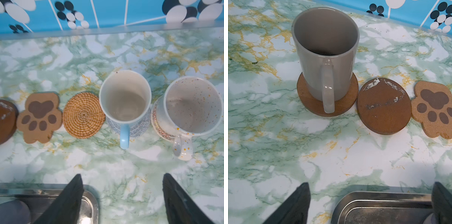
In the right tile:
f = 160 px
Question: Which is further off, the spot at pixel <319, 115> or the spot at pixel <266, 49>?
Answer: spot at pixel <266, 49>

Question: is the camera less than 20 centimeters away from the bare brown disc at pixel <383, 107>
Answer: nope

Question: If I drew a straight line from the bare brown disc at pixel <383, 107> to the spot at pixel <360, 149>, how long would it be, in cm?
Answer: 8.6

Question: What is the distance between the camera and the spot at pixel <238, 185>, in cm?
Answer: 24.6

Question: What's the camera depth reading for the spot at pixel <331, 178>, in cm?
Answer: 25.0

